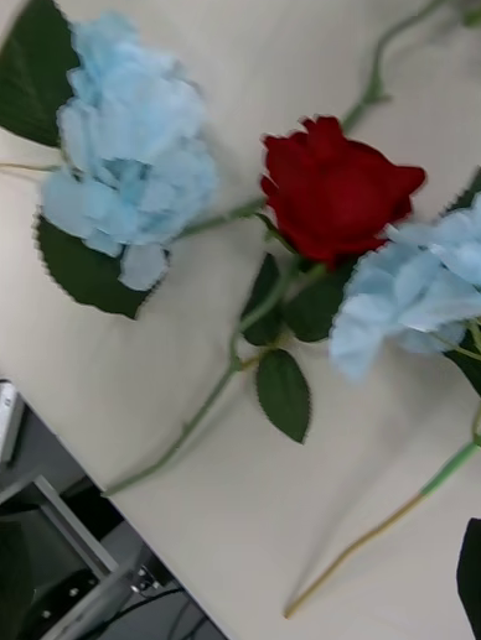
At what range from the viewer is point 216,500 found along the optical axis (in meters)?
0.33

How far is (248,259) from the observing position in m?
0.31

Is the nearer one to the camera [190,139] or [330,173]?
[330,173]

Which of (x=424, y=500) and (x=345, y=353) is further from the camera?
(x=424, y=500)

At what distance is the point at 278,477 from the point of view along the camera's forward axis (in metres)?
0.31

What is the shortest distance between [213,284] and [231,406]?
8.1cm

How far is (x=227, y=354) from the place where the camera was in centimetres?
32.1

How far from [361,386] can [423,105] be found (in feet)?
0.52

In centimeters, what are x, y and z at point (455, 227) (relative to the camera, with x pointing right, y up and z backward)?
(8.6, 3.7, -19.3)

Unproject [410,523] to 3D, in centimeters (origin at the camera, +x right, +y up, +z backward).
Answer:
(9.3, -11.1, -27.2)

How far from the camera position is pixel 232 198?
0.32 metres

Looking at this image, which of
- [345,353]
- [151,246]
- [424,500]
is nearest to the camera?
[345,353]

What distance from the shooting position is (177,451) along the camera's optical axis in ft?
1.12

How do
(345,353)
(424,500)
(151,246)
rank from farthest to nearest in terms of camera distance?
(151,246)
(424,500)
(345,353)

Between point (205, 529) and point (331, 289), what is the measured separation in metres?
0.19

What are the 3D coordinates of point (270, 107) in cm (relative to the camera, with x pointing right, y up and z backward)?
(1.9, 13.5, -30.1)

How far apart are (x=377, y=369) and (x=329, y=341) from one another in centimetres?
3.2

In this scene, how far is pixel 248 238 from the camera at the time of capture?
12.26 inches

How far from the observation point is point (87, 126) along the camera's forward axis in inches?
10.59

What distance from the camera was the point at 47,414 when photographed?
0.40 meters

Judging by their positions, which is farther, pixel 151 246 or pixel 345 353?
pixel 151 246

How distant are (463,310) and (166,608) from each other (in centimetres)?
144.6

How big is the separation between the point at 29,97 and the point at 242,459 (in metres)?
0.27
